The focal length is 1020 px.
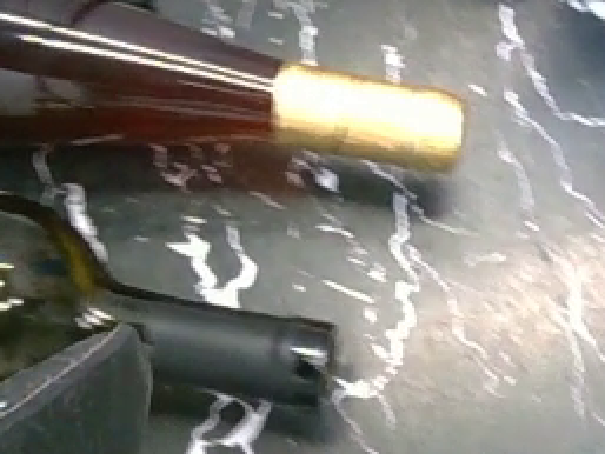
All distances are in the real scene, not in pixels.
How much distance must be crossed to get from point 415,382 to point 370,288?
3.9 cm

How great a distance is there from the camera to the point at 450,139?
33.9 cm

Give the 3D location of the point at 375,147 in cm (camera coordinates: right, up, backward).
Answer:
(2.6, 2.7, -34.5)

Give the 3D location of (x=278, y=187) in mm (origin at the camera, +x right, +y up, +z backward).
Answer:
(-7, 15, -397)

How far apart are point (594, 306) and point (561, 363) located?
0.081 feet

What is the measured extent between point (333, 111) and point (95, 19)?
8.4 cm

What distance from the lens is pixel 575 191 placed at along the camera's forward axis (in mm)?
382

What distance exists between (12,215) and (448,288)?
153mm

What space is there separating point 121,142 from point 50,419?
26.2 cm

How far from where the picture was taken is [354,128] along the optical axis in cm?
34.3

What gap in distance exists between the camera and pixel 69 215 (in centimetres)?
40.5

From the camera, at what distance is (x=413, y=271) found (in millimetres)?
382

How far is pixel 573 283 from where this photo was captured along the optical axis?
373 mm

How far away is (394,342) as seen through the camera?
37.6 centimetres

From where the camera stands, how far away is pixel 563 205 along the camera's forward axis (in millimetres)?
381

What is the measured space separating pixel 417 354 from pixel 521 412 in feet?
0.14

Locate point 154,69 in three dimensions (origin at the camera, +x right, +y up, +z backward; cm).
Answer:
(-4.7, 5.2, -34.9)

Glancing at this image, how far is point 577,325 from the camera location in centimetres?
36.8
